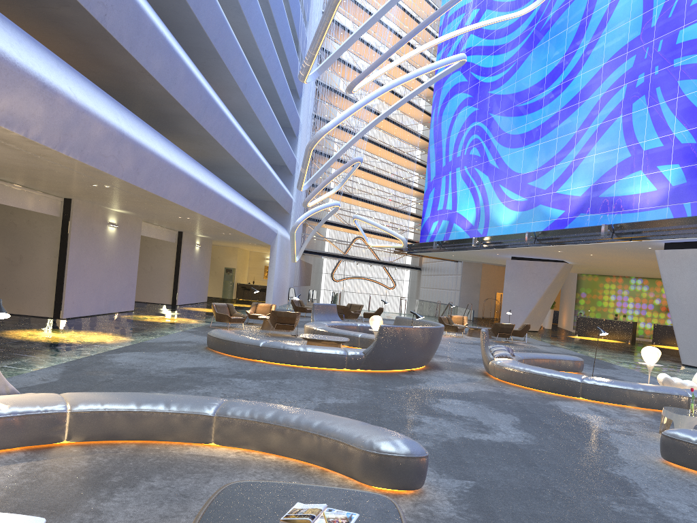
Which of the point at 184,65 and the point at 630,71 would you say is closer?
the point at 184,65

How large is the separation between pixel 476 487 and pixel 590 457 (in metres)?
2.21

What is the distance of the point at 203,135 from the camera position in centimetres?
2248

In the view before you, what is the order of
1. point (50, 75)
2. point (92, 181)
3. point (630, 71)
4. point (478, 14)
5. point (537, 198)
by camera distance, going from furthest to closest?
1. point (478, 14)
2. point (537, 198)
3. point (630, 71)
4. point (92, 181)
5. point (50, 75)

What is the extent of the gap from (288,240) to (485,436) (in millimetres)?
31239

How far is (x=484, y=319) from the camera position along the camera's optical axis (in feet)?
150

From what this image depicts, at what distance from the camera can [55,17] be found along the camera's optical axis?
41.3 ft

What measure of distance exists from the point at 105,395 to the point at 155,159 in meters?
8.52

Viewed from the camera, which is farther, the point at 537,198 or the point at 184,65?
the point at 537,198

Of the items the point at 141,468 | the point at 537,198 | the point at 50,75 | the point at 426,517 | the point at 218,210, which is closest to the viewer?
the point at 426,517

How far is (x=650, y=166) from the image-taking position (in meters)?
22.3

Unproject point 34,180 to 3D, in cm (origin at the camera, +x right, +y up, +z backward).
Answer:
(-717, 233, -1377)

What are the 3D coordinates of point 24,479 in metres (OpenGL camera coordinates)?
(-2.54, -1.54, -4.72)

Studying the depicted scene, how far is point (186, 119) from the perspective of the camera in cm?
2025

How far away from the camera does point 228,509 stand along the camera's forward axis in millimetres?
3511

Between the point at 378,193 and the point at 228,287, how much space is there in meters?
19.6

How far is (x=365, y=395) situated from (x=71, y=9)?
967 centimetres

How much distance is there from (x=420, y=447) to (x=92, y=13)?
31.1 ft

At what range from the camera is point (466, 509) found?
4.96 metres

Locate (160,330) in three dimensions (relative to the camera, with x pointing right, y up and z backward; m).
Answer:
(-5.15, -1.33, -16.57)

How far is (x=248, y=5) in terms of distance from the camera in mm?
21829

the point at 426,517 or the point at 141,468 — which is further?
the point at 141,468

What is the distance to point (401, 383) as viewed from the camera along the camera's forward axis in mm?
11144
